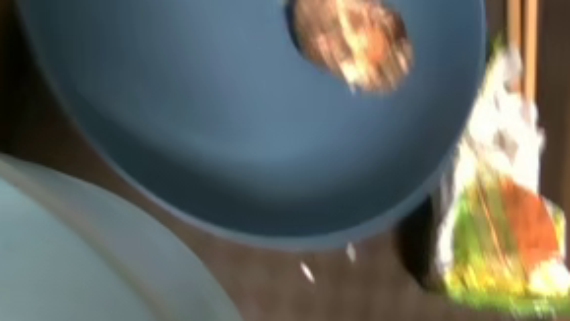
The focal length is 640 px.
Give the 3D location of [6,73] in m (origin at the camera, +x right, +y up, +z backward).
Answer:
(-0.107, 0.033, -0.247)

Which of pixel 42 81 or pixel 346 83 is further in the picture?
pixel 346 83

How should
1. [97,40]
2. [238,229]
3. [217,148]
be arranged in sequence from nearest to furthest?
1. [238,229]
2. [97,40]
3. [217,148]

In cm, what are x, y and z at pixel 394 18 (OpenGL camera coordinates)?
(5.0, 6.4, -30.3)

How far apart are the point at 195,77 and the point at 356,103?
0.253 feet

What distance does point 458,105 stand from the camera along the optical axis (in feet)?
0.962

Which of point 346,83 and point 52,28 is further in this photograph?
point 346,83

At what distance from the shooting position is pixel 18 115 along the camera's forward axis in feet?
0.810

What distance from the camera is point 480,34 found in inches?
11.71

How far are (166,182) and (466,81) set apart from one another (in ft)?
0.477

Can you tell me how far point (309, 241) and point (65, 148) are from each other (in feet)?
0.338

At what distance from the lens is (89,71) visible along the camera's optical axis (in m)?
0.249

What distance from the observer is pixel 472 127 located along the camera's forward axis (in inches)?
12.40

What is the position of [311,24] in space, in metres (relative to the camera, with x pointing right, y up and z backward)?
(0.011, 0.059, -0.289)

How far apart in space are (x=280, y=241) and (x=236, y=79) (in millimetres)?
85

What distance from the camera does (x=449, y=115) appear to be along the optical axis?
0.292 meters

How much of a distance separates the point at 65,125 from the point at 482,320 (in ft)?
0.773

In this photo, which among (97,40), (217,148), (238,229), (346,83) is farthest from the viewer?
(346,83)

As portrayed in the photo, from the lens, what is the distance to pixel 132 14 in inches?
10.63

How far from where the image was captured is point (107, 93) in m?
0.253

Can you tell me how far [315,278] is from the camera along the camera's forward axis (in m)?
0.298

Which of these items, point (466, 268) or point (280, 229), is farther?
point (466, 268)

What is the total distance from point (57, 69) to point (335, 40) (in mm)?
120
